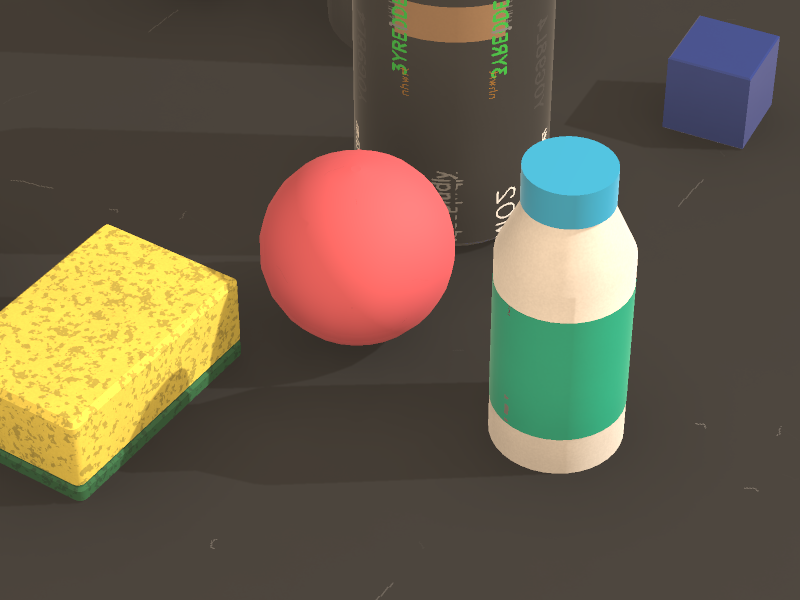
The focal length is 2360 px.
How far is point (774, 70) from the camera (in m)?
0.914
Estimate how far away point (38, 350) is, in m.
0.764
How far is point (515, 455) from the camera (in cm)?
77.1
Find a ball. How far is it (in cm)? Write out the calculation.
Position in the image: (357, 247)
Opposite edges: (357, 150), (357, 345)
Apparent span = 345 - 150 = 195 px
True span ≈ 6.5 cm
Depth = focal length * true span / apparent span = 2360 * 6.5 / 195 = 78.7 cm
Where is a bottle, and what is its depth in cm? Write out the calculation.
Position in the image: (562, 311)
Opposite edges: (492, 301), (633, 307)
Apparent span = sqrt((633 - 492)^2 + (307 - 301)^2) = 141 px
True span ≈ 4.4 cm
Depth = focal length * true span / apparent span = 2360 * 4.4 / 141 = 73.6 cm
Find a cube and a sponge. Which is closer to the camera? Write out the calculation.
Cube: at (720, 81), depth ≈ 89.0 cm
Sponge: at (108, 357), depth ≈ 76.1 cm
Depths: 76.1 < 89.0
Answer: sponge
